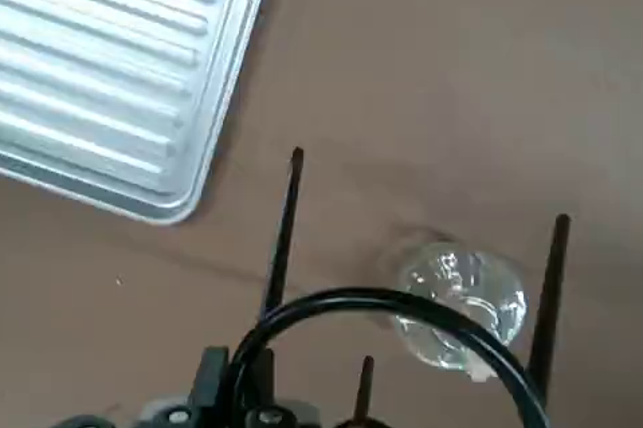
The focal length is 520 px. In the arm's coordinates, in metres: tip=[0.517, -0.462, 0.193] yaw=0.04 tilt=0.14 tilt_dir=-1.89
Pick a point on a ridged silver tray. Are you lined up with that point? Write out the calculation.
Ridged silver tray: at (58, 48)
Going straight down, the gripper lands at: (274, 209)
Offset right in the picture ≈ -0.136 m
Offset up in the picture ≈ 0.105 m
Picture right, in the arm's axes = (cos(yaw), sin(yaw)) = (cos(0.04), sin(0.04)) = (0.999, 0.040)
Picture up, in the arm's axes = (-sin(yaw), cos(yaw)) = (-0.040, 0.999)
Move = offset right × picture right + offset up × picture up = -0.136 × (0.999, 0.040) + 0.105 × (-0.040, 0.999) = (-0.140, 0.099) m
Goal = tip + move = (0.517, -0.462) + (-0.140, 0.099) = (0.377, -0.363) m
Distance to move = √((-0.140)² + 0.099²) = 0.171 m
Lined up (within 0.02 m)? 0.171 ≥ 0.02, so no
